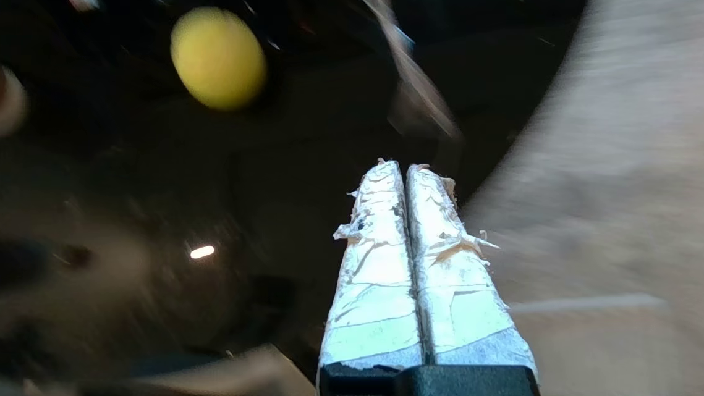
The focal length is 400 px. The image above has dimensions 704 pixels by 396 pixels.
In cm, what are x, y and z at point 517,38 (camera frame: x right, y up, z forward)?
(13.4, 12.9, 31.5)

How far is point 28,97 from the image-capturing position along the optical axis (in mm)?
401

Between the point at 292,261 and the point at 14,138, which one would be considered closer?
the point at 292,261

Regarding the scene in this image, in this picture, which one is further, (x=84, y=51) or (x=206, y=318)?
(x=84, y=51)

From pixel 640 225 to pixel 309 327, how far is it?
2.118 ft

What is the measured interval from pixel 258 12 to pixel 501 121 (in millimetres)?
237

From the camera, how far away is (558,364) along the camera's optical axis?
0.662 meters

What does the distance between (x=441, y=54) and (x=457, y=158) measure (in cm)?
9.0

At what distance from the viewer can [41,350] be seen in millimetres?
361

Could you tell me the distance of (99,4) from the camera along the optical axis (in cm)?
40.3

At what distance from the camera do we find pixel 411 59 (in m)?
0.332

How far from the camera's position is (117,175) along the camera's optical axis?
37.3 cm

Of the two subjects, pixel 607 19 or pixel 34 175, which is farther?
pixel 607 19

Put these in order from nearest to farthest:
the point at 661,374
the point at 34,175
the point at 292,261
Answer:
the point at 292,261 < the point at 34,175 < the point at 661,374

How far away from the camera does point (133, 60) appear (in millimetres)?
387

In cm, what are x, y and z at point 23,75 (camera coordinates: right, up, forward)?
(-32.6, 12.2, 40.6)

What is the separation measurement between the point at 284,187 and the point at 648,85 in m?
0.724

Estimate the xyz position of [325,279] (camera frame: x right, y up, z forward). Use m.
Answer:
(-0.021, -0.066, 0.321)

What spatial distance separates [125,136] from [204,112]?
82mm

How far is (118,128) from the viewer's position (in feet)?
1.247

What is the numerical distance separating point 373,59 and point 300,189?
12.7cm

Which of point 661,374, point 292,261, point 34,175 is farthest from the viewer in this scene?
point 661,374

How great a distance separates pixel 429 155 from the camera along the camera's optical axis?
318 millimetres
